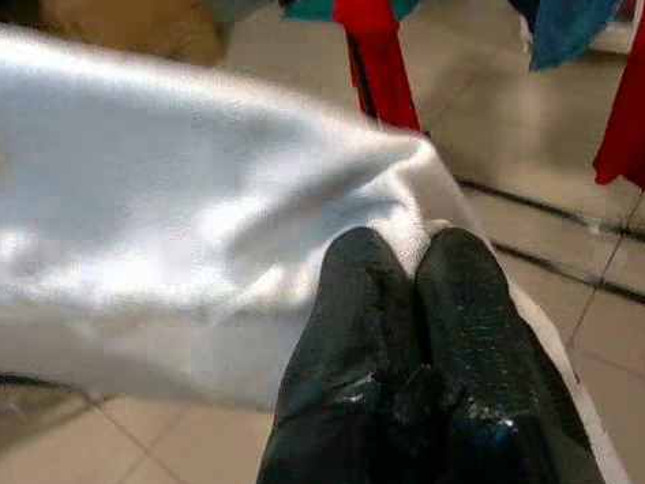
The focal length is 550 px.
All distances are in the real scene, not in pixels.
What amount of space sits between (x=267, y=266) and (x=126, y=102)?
1.56 inches

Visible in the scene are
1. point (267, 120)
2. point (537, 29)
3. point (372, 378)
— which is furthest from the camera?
point (537, 29)

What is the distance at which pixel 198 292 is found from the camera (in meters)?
0.113

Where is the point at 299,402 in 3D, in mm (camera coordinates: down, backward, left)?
(18, -63, 2)

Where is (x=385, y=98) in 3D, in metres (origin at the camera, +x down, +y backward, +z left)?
(-0.248, -0.929, -0.109)

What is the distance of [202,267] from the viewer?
111 millimetres

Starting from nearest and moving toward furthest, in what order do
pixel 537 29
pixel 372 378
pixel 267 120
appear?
pixel 372 378
pixel 267 120
pixel 537 29

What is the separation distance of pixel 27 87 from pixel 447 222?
3.12 inches

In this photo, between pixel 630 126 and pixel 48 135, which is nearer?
pixel 48 135

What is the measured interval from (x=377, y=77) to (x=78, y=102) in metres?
0.849

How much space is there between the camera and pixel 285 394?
0.066 m

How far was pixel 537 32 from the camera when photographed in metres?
0.657

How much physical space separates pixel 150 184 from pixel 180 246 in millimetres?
13

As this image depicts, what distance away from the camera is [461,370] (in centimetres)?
6.1

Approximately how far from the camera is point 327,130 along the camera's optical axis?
0.316 feet

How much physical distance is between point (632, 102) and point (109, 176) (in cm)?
84.0

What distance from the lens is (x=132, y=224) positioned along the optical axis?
0.372 feet

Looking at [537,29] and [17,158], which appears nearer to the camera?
[17,158]

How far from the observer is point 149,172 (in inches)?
4.22

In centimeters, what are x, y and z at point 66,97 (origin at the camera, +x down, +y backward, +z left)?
(-2.6, -10.1, 4.6)

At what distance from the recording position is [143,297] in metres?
0.118

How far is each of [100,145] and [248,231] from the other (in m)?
0.032

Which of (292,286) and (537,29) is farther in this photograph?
(537,29)
